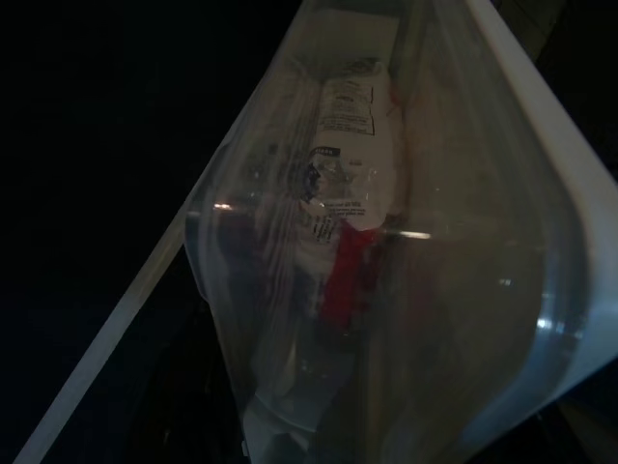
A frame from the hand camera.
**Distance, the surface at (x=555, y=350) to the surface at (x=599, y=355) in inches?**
It comes to 0.5 inches.

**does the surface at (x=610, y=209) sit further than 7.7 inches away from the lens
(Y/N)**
N

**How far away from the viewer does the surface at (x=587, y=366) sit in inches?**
The surface at (x=587, y=366) sits about 3.8 inches away.

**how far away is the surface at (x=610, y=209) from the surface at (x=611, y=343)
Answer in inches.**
It's about 1.3 inches.

